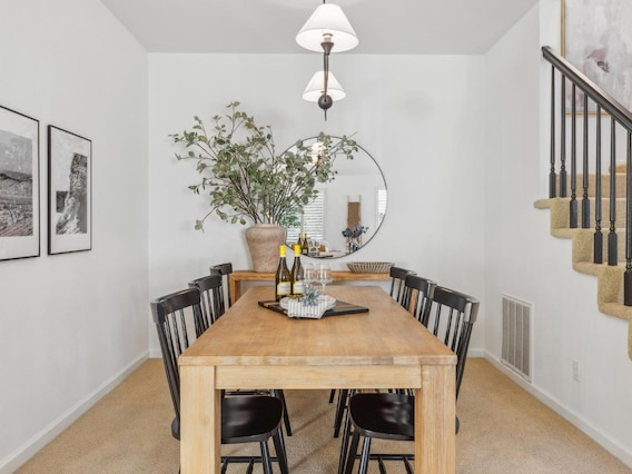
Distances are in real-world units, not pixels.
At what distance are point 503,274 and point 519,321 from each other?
0.46 metres

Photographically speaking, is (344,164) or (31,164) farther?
(344,164)

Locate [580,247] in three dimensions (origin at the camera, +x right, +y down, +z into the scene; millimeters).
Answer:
(1540, 62, 2753)

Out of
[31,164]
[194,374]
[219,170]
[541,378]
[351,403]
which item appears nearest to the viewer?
[194,374]

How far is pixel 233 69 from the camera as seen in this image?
4.24 metres

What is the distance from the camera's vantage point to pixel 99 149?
3.28 m

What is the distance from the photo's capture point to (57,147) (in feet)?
8.94

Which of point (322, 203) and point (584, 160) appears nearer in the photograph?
point (584, 160)

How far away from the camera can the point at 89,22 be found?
123 inches

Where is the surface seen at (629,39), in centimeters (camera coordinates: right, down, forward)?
(231, -145, 347)

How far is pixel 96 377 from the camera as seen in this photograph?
3204 mm

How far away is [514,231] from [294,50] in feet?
7.85

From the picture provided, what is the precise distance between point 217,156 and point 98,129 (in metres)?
0.92

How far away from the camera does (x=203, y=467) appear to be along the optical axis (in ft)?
5.05

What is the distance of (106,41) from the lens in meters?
3.37

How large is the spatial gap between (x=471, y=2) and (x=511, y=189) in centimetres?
140

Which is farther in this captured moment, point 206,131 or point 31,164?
point 206,131

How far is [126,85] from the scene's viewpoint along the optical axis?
3739 mm

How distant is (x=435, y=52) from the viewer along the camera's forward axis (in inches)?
165

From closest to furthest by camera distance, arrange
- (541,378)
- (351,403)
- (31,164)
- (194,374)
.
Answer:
(194,374) < (351,403) < (31,164) < (541,378)

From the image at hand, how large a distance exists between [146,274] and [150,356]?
2.41 feet

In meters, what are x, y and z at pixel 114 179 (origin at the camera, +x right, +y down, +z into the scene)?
(-1.49, -0.42, 3.52)

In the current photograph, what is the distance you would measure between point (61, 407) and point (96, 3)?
8.52ft
